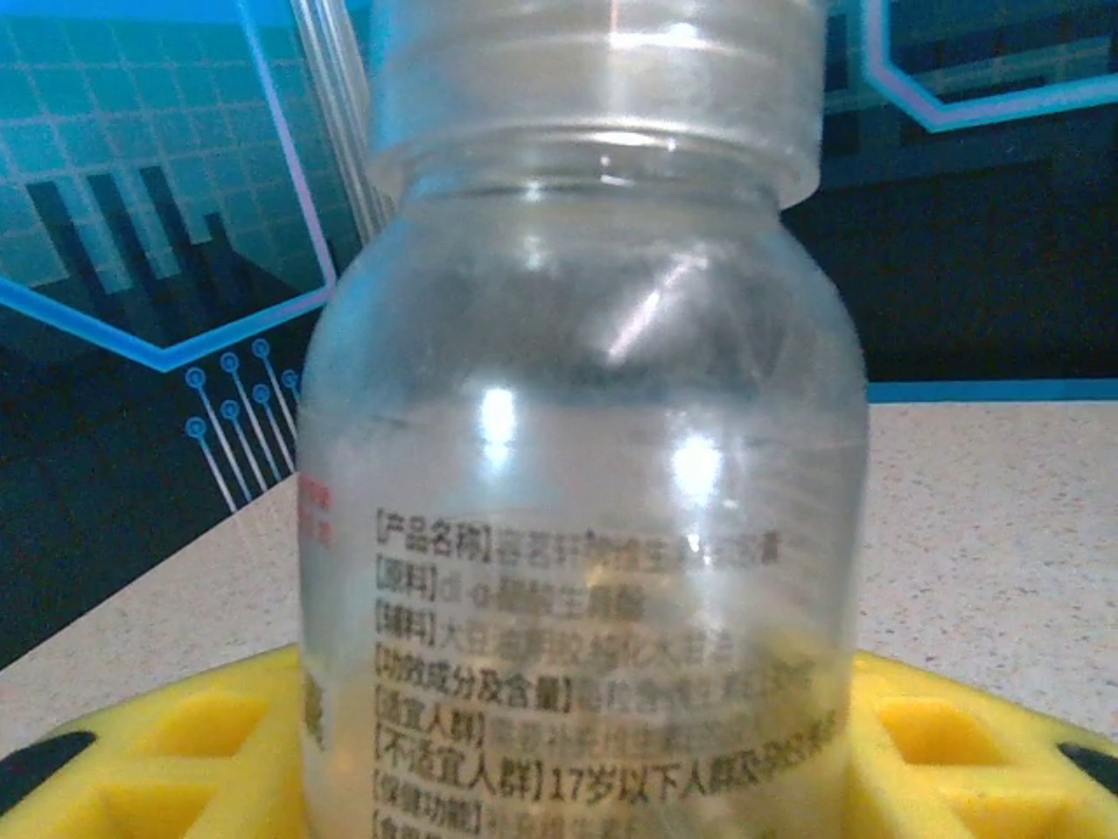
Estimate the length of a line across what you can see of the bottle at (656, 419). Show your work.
Actual size ≈ 4.9 cm
Opposite edges: (299, 419), (865, 419)
Apparent size = 865 - 299 = 566 px
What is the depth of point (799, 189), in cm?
6.2
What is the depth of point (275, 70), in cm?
65.2
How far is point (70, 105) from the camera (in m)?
0.50
